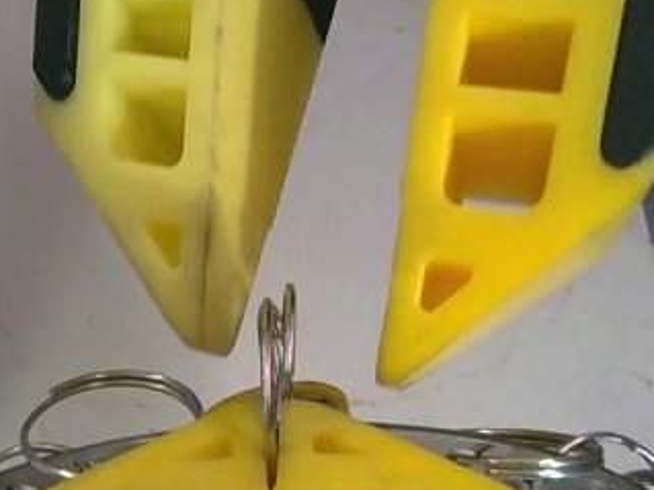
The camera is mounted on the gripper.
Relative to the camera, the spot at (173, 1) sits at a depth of 9.3 centimeters.
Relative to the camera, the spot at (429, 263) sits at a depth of 9.1 centimeters.
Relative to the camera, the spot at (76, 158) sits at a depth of 9.7 centimeters.
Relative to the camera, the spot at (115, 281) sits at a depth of 33.1 centimeters.
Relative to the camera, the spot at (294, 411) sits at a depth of 9.1 centimeters.
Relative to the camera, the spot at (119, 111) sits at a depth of 9.8 centimeters.
